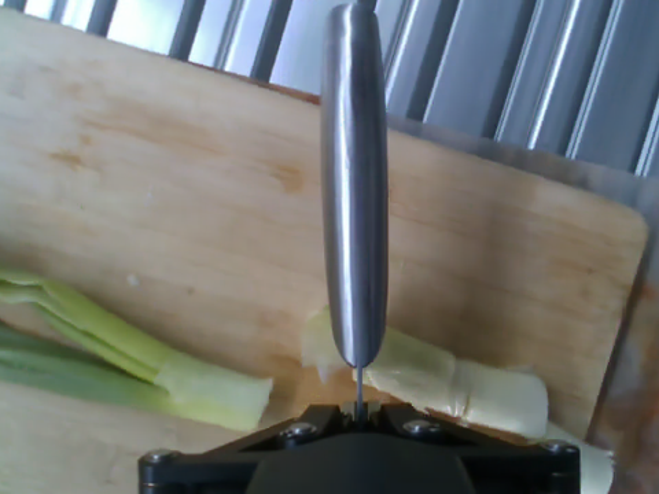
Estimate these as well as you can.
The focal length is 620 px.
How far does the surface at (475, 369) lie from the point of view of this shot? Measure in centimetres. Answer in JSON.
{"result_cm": 29.4}
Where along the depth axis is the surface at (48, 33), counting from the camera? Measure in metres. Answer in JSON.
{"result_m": 0.288}
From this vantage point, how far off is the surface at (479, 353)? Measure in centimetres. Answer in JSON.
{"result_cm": 30.3}
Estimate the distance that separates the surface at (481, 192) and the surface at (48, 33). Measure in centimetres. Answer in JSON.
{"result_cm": 21.1}
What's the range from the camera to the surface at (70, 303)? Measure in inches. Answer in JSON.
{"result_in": 11.0}
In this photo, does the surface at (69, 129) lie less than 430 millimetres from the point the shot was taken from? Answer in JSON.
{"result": true}
